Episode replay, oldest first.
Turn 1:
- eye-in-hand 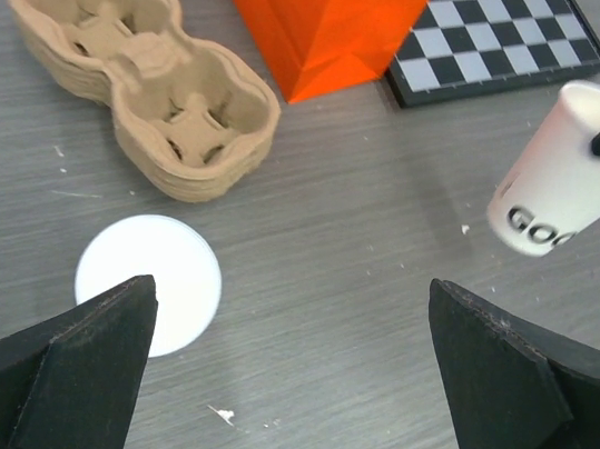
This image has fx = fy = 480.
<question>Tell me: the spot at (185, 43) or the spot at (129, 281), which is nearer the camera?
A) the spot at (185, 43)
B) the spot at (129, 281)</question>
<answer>B</answer>
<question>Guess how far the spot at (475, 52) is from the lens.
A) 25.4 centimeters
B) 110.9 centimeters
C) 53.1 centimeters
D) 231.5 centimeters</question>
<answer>C</answer>
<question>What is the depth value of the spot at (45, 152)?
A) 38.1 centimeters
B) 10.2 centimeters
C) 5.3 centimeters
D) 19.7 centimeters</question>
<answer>A</answer>
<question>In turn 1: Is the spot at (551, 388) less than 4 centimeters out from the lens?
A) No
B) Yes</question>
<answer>A</answer>
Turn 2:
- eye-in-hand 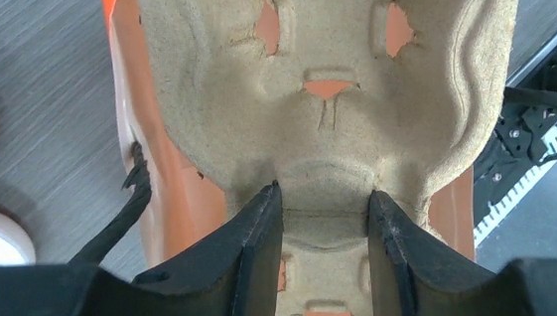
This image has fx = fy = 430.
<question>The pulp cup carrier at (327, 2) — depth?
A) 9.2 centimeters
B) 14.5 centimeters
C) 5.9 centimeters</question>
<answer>B</answer>
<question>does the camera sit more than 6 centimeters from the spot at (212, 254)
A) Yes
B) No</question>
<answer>A</answer>
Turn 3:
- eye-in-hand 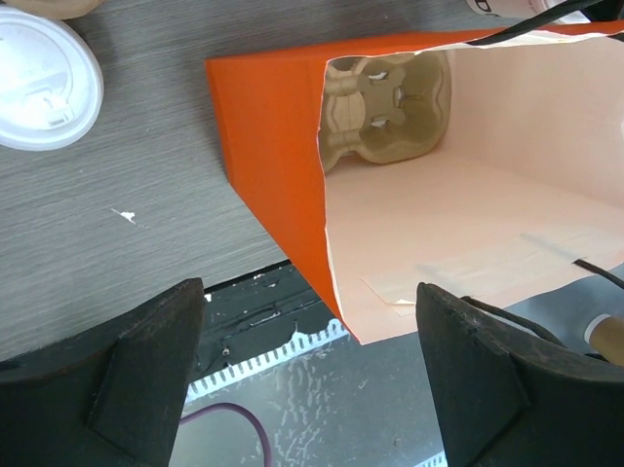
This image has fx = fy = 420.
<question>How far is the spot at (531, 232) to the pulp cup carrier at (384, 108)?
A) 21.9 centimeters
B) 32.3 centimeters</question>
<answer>A</answer>
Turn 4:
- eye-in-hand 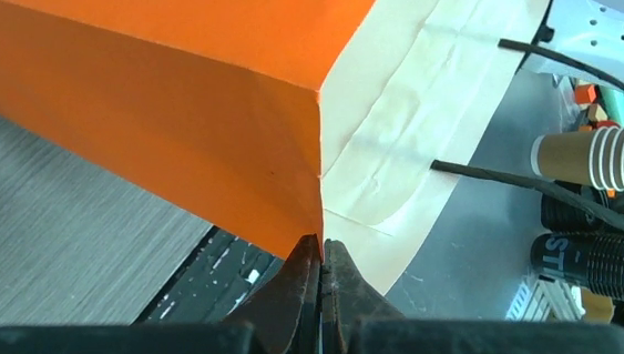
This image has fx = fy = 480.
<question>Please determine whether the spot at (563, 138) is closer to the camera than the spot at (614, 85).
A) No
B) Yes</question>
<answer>A</answer>
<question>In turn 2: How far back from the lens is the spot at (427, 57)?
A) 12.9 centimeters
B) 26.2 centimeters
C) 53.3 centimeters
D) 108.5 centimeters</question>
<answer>A</answer>
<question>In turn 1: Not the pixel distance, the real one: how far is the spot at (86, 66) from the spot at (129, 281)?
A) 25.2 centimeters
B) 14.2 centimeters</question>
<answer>A</answer>
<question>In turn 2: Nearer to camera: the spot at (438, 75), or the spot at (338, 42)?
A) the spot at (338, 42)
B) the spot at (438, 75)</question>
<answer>B</answer>
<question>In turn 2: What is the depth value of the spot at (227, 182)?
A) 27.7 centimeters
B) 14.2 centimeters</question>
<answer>B</answer>
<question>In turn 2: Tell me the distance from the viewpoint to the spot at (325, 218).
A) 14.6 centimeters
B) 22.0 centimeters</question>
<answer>A</answer>
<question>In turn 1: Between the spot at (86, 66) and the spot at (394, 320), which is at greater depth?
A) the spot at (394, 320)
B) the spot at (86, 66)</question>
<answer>A</answer>
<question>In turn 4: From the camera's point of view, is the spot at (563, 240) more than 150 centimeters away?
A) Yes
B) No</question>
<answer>B</answer>
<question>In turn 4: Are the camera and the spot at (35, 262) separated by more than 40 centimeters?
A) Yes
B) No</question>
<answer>B</answer>
